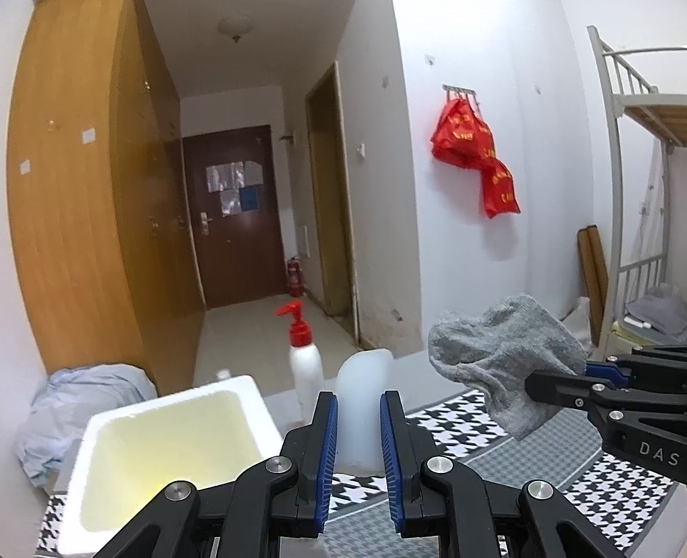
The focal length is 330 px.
Question: Depth reading at the spot at (169, 206)?
Answer: About 2.36 m.

Question: Along the viewing direction, how far away is the spot at (105, 380)?
Answer: Roughly 1.05 m.

Question: How much distance separates the camera from the spot at (84, 352)?
Answer: Close to 1.12 m.

Question: Is the spot at (337, 184) nearer than 1.4 m to the camera or not? Return a boolean.
Answer: False

Question: The spot at (130, 97) is how far from the camera?
Answer: The camera is 1.26 m from the spot at (130, 97).

Question: What depth does the camera see the spot at (116, 411) at?
Answer: The depth is 0.25 m.

Question: Please report the distance between the lens and the spot at (284, 368).
Answer: Estimated at 2.19 m.

Question: Any idea how far the spot at (169, 206) is from the spot at (337, 184)?
Answer: They're about 1.42 m apart.

